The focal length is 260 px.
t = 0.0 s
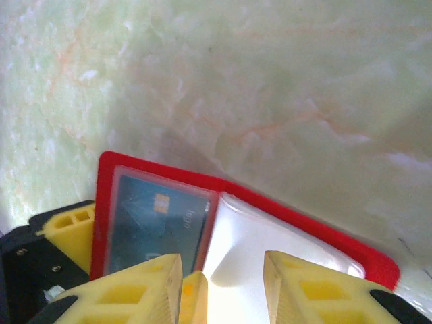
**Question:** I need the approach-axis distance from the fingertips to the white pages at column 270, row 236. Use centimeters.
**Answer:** Close to 3.4 cm.

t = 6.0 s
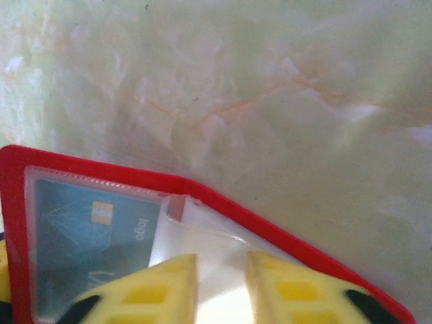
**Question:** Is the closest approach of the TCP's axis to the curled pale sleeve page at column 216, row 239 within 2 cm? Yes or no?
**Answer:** yes

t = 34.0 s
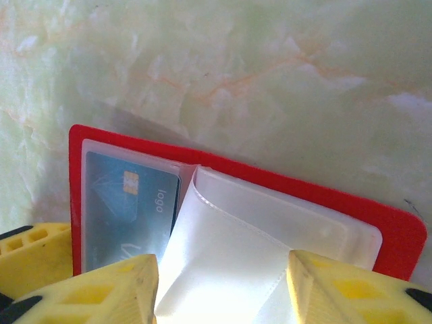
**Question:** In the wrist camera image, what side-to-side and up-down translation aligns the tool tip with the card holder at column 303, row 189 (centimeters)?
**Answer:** Shift it 3.0 cm to the right and 2.3 cm up.

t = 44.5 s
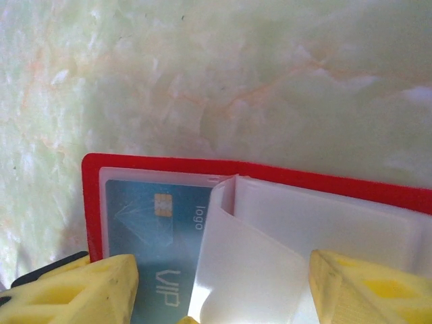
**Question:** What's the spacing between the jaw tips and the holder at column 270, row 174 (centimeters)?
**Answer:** 4.1 cm in a straight line.

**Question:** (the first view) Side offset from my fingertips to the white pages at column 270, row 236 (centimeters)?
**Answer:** Looks like 2.4 cm to the right.

